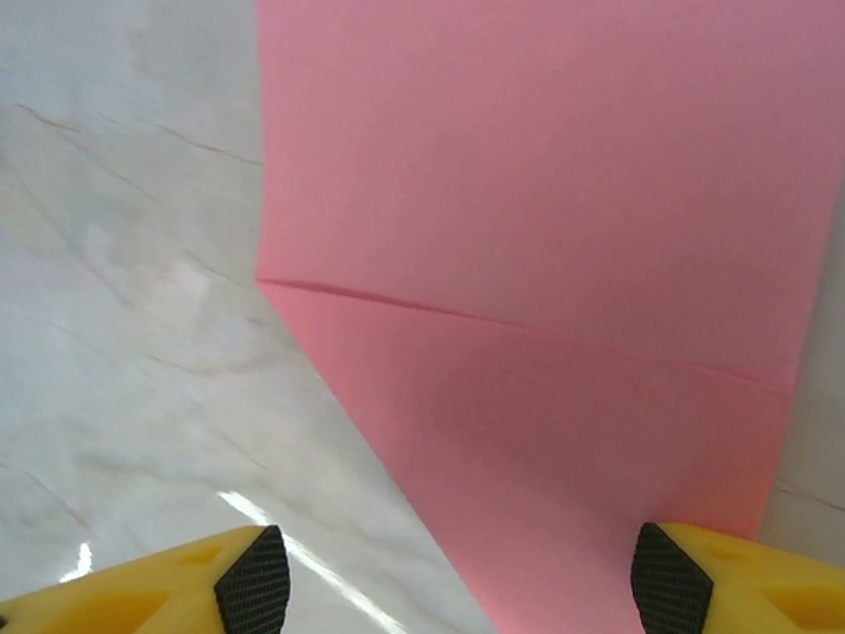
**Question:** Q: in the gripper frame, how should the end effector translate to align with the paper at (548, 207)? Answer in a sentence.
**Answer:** Depth aside, aligning with the paper at (548, 207) needs a move of 1.4 centimeters right and 5.2 centimeters up.

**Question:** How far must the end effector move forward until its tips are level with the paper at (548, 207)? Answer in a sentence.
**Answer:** The gripper's remaining advance to be level with the paper at (548, 207) is 2.2 centimeters.

